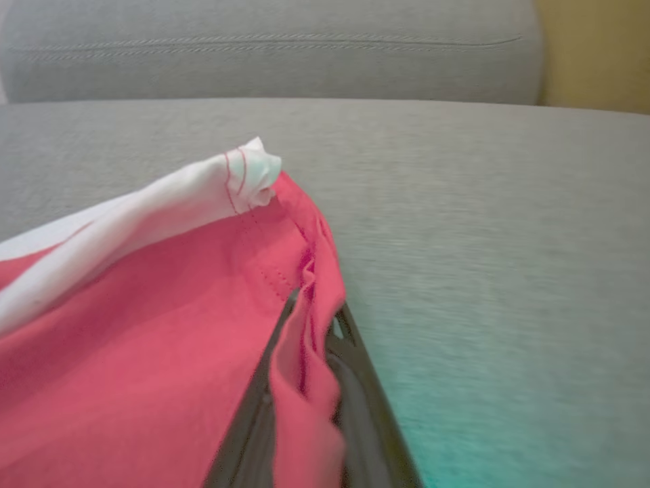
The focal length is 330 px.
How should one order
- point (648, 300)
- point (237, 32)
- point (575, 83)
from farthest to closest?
point (575, 83)
point (237, 32)
point (648, 300)

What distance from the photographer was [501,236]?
0.142 metres

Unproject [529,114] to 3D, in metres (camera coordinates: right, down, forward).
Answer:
(0.116, -0.073, 0.198)

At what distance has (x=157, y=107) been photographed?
190mm

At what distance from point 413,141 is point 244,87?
207 millimetres

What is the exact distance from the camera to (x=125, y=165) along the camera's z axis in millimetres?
160

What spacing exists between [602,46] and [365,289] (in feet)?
1.206

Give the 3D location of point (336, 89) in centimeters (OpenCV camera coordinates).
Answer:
(1.0, -14.2, 32.0)

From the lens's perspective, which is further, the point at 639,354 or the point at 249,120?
the point at 249,120

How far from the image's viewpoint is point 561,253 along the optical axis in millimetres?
138

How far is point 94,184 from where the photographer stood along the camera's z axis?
15.2 cm

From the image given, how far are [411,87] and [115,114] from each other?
0.815 feet

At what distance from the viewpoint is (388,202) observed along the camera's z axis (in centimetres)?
15.1

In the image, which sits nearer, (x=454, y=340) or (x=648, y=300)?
(x=454, y=340)

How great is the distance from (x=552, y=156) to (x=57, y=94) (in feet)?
1.366

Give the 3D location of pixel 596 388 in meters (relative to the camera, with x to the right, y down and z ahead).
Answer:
(0.089, 0.047, 0.107)

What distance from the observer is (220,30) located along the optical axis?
0.302 m

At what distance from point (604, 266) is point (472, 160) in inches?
2.86

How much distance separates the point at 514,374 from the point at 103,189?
180 millimetres

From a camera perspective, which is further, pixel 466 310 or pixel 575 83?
pixel 575 83

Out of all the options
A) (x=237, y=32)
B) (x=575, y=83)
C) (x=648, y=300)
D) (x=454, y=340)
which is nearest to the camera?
(x=454, y=340)

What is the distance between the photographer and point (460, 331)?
11.1 cm

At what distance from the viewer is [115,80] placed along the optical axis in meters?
0.314
